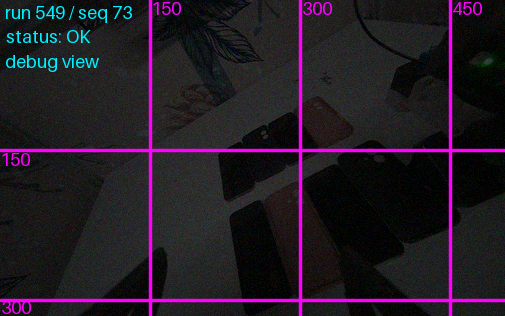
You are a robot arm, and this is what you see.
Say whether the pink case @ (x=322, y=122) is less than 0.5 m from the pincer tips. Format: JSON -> {"answer": true}
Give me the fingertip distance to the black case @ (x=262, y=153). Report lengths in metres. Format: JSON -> {"answer_m": 0.325}
